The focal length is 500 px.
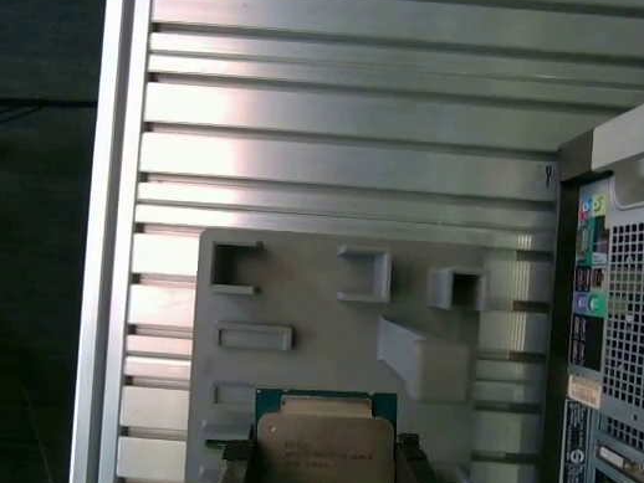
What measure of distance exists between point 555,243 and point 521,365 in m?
0.10

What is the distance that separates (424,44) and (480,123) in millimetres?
77

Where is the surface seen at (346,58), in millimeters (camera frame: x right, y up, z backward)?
(19, 144, -397)

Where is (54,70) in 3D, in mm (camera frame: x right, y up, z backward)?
(-686, 440, -1241)

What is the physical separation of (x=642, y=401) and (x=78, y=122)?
1.29 meters

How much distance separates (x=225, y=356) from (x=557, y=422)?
254 millimetres

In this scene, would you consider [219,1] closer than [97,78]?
Yes

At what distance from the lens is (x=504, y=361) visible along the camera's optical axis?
38.8cm

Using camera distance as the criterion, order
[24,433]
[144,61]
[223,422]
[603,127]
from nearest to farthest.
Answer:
[603,127]
[223,422]
[144,61]
[24,433]

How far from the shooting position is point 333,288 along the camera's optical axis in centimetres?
37.8

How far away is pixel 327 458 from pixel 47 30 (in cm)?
144.3

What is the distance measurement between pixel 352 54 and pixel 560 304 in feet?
0.82

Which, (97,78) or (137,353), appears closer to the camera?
(137,353)

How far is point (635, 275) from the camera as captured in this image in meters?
0.31

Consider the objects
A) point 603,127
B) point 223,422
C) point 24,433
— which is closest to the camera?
point 603,127

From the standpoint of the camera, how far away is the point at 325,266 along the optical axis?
1.242 ft

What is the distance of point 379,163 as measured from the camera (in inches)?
15.48

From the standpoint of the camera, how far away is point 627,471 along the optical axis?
31.7cm

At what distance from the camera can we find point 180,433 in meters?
0.37

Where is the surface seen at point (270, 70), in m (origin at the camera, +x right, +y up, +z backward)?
(-0.041, 0.135, -0.394)

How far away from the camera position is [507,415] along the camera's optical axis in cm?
38.5

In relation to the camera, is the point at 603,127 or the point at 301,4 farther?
the point at 301,4

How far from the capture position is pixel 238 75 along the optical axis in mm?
393
